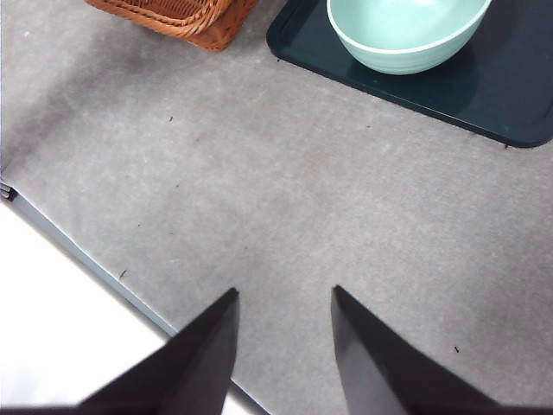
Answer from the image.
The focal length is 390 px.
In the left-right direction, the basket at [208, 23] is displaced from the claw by 7 cm to the left.
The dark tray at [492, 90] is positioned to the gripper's right.
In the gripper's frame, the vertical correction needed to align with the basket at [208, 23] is 10 cm up.
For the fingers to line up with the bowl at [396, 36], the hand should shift 10 cm to the right.
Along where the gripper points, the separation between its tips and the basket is 27 cm.
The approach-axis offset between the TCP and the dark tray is 21 cm.
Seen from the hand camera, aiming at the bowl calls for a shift up.
